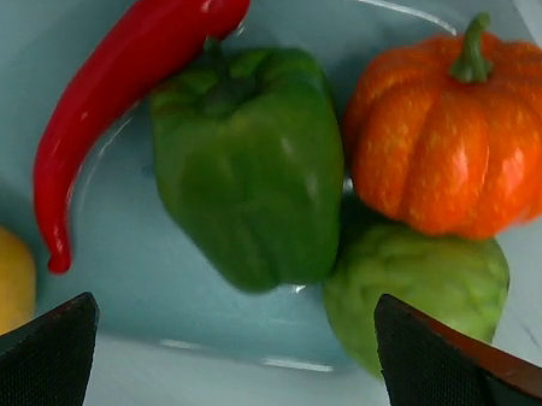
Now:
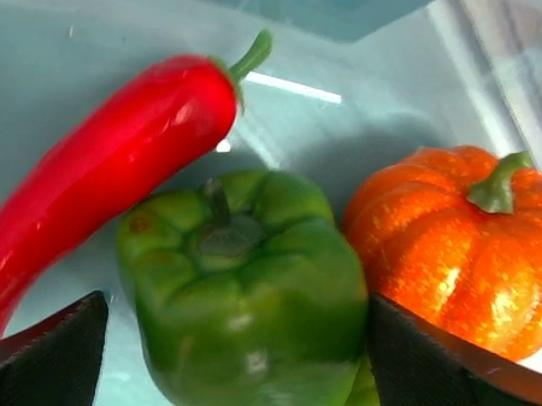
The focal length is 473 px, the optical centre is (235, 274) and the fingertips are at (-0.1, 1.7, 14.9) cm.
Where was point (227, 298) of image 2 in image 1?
[209, 126]
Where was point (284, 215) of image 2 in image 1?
[275, 71]
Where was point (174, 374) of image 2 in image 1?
[171, 197]
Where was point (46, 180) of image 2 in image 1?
[101, 60]
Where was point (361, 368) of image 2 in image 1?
[348, 232]
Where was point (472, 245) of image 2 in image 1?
[431, 105]
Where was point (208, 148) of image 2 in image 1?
[228, 30]
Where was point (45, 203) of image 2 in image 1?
[100, 77]
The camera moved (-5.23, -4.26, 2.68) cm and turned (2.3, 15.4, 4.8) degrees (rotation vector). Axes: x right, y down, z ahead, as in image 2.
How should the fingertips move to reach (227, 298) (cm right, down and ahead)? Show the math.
Match in image 1: (209, 126)
Lens distortion: small
With the camera's turn undone = (209, 126) rotated by (-2.3, -15.4, -4.8) degrees = (65, 147)
Disparity in x = 65 - 227 = -162 px
Pixels from centre = 65 - 235 = -170 px
Depth = (focal length · move right - pixels from centre · move ahead) / disparity = (473 · (-5.23) - (-170) · 2.68) / (-162) = (-2473.79 - (-455.6)) / (-162) = -2018.19 / (-162) = 12.5 cm
Right of the camera = (x - centre x) · depth / focal length = (227 - 235) · 12.5 / 473 = -0.2 cm
Down from the camera = (y - centre y) · depth / focal length = (298 - 274) · 12.5 / 473 = 0.6 cm
Offset = (right, down, depth) - fingertips = (-0.2, 0.6, 12.5) - (-0.1, 1.7, 14.9) = (-0.1, -1.1, -2.4) cm
Between the fingers? no
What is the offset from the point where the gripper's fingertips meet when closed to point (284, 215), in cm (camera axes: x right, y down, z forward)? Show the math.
Match in image 1: (275, 71)
Lens distortion: small
With the camera's turn undone = (275, 71) rotated by (-2.3, -15.4, -4.8) degrees = (131, 92)
Disparity in x = 131 - 284 = -153 px
Pixels from centre = 131 - 235 = -104 px
Depth = (focal length · move right - pixels from centre · move ahead) / disparity = (473 · (-5.23) - (-104) · 2.68) / (-153) = (-2473.79 - (-278.72)) / (-153) = -2195.07 / (-153) = 14.3 cm
Right of the camera = (x - centre x) · depth / focal length = (284 - 235) · 14.3 / 473 = 1.5 cm
Down from the camera = (y - centre y) · depth / focal length = (215 - 274) · 14.3 / 473 = -1.8 cm
Offset = (right, down, depth) - fingertips = (1.5, -1.8, 14.3) - (-0.1, 1.7, 14.9) = (1.6, -3.5, -0.6) cm
Between the fingers? no
